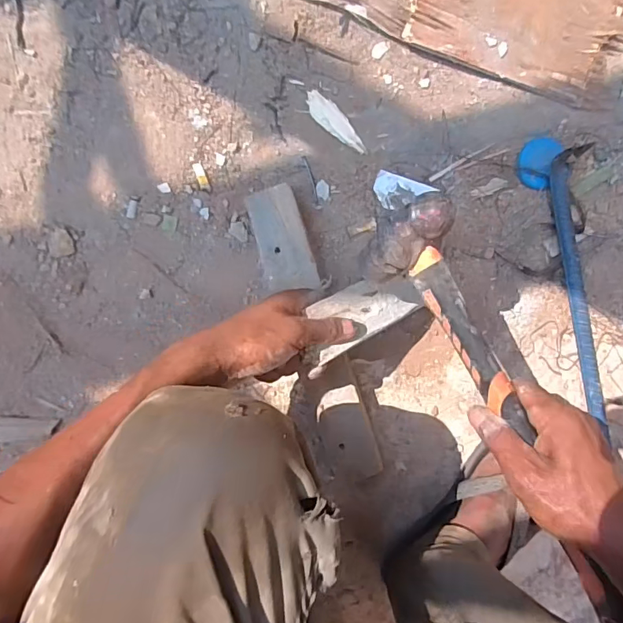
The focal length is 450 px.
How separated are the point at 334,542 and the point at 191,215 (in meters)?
0.38

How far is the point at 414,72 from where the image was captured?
1.557 ft

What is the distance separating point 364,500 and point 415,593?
0.430 ft

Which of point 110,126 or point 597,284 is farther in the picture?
point 110,126

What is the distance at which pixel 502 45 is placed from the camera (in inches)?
17.43

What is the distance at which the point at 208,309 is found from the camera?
536 millimetres

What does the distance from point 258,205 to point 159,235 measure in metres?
0.13

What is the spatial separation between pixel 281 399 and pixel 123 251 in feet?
0.79

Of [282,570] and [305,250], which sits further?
[305,250]

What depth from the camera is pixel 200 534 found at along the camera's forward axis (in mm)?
230

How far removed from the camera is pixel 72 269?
54.7 centimetres

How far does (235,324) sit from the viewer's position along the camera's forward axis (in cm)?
37.5

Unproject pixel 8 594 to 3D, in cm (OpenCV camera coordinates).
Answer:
(-16.5, 15.9, 27.8)

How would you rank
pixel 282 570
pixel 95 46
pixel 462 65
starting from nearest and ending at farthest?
pixel 282 570 → pixel 462 65 → pixel 95 46

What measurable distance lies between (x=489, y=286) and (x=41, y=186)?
506 mm

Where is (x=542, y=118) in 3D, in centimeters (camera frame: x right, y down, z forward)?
(25.1, -20.8, 45.9)

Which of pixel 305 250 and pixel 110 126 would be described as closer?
pixel 305 250

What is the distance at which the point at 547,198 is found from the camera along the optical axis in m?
0.47

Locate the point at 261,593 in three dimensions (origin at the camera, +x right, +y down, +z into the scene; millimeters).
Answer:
(-24, 151, 245)

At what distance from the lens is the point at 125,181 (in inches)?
20.93

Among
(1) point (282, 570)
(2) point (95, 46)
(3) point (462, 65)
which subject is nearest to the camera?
(1) point (282, 570)

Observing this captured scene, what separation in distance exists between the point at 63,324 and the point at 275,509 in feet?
1.33

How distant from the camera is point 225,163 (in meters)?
0.52
